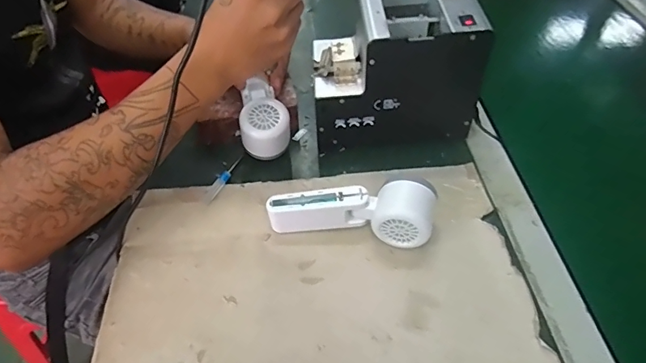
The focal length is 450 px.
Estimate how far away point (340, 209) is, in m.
0.44
